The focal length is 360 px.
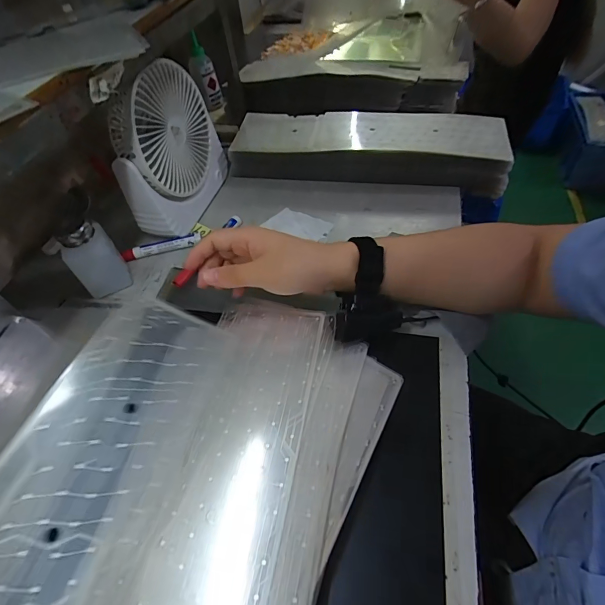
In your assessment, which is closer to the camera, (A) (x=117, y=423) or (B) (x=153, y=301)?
(A) (x=117, y=423)

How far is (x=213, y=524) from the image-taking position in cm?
26.1

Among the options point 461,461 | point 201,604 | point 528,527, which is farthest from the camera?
point 528,527

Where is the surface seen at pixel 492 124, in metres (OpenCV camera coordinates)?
(0.293, -0.275, 0.556)

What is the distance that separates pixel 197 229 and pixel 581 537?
0.594 metres

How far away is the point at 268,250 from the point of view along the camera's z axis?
13.28 inches

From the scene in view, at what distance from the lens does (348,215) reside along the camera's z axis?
1.778 ft

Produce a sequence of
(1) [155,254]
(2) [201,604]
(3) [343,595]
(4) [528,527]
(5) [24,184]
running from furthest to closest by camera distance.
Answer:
(5) [24,184]
(1) [155,254]
(4) [528,527]
(3) [343,595]
(2) [201,604]

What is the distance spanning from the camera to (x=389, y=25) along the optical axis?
105.4 centimetres

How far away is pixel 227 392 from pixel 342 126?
0.468 m

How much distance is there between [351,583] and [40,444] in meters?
0.254

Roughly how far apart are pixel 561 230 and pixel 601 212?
2.231 metres

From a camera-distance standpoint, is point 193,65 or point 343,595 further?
point 193,65

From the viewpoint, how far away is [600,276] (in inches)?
11.88

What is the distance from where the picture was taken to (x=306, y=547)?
0.253 metres

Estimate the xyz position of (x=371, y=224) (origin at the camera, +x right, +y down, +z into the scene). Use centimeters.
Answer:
(10.0, -11.3, 52.1)

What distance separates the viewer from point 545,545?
0.376 m

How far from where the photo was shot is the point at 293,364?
34.0 centimetres

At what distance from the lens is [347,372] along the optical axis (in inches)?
13.55

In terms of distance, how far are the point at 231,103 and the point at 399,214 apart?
46.0 centimetres

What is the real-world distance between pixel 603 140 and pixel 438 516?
2.544m

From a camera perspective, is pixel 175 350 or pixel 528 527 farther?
pixel 528 527

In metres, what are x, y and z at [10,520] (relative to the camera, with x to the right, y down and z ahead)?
(-0.197, 0.147, 0.239)
